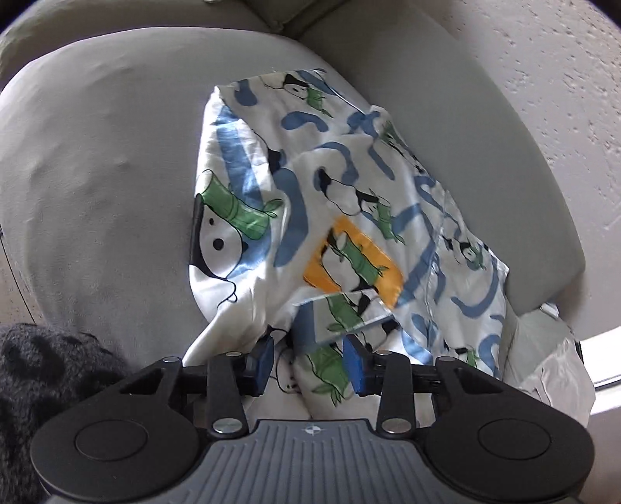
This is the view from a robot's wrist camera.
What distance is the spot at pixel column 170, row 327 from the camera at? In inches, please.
6.1 inches
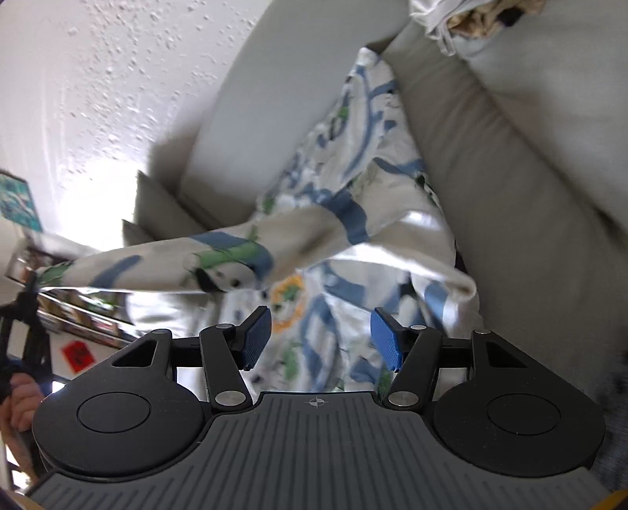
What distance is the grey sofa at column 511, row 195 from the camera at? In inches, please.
7.4 inches
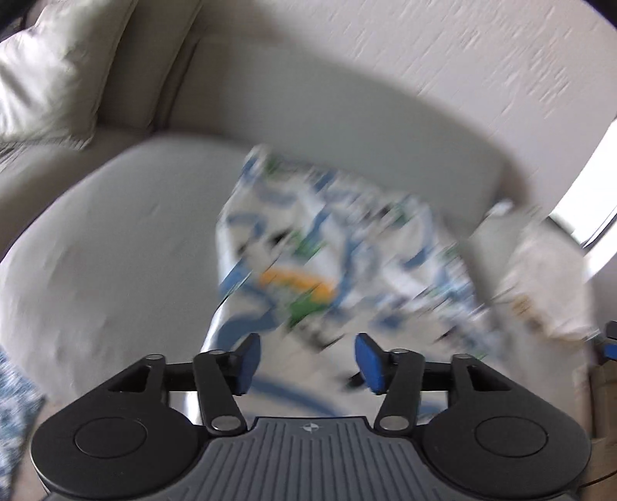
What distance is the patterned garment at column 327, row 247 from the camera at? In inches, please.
17.2 inches
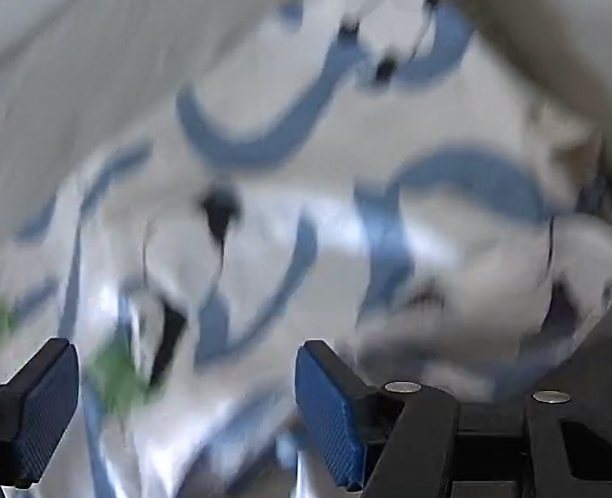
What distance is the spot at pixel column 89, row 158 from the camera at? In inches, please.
19.7 inches
